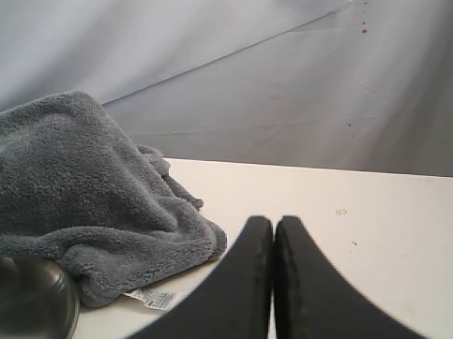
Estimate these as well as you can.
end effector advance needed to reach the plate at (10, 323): 21 cm
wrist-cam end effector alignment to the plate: Left: 21 cm, down: 20 cm
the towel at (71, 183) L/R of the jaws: Left
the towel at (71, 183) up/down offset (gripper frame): Down: 12 cm
